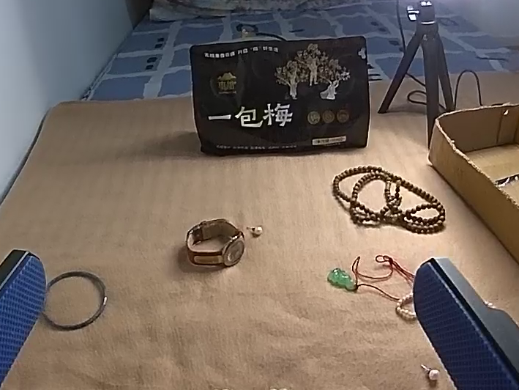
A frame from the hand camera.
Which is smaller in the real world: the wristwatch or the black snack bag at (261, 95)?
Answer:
wristwatch
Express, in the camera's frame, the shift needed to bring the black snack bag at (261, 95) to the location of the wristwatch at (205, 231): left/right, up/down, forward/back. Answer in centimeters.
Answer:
left 7.0, down 15.4 and back 12.7
